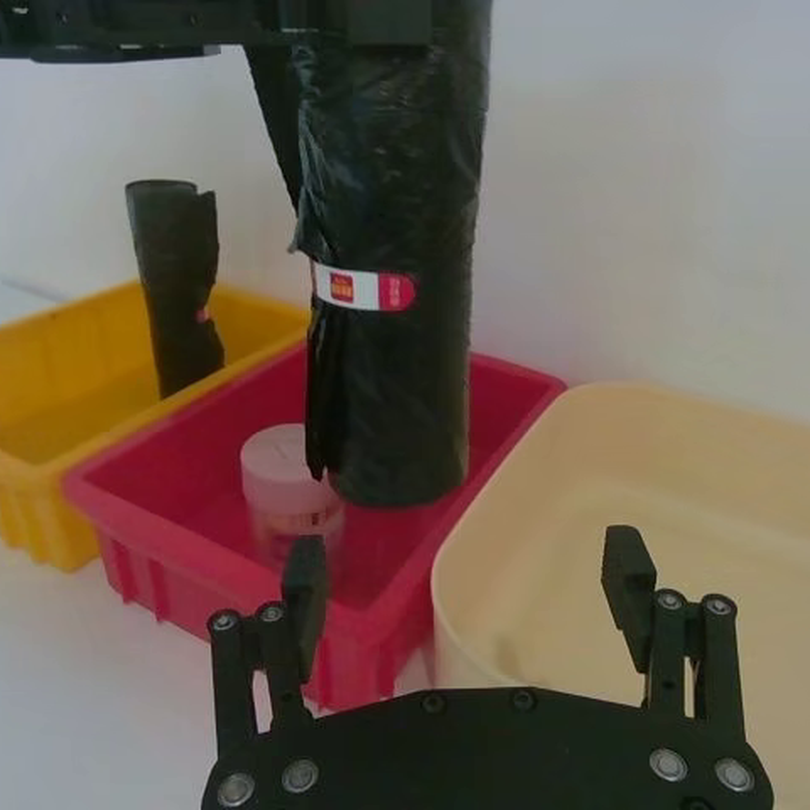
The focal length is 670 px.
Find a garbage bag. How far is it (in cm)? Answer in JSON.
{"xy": [172, 218], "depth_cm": 42.8}
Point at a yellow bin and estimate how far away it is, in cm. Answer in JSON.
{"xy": [0, 409], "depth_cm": 46.8}
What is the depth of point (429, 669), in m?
0.292
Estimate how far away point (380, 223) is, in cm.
17.8
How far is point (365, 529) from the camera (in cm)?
38.8
